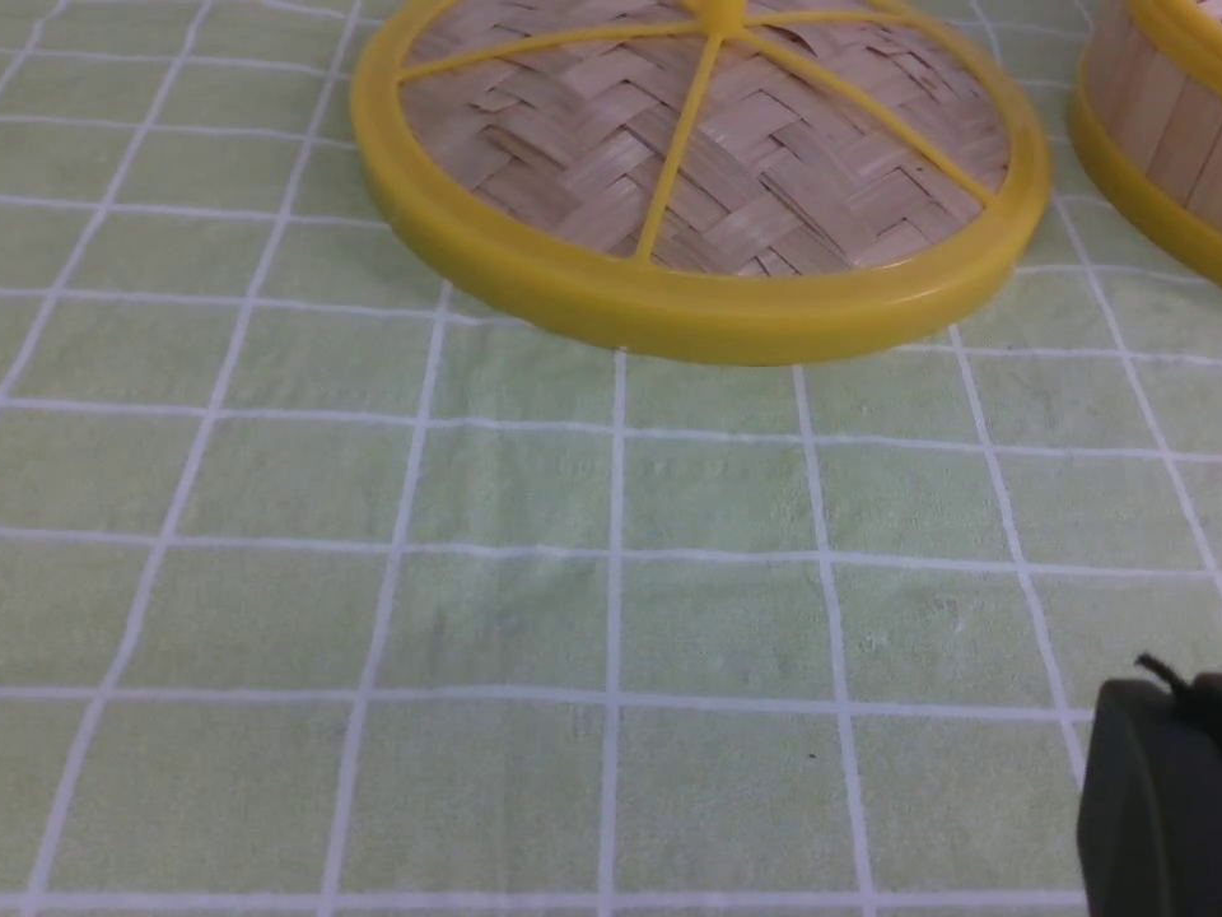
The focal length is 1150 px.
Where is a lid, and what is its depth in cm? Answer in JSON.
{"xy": [834, 150], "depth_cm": 32.9}
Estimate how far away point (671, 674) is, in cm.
23.6
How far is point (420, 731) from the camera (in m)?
0.22
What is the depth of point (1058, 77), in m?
0.44
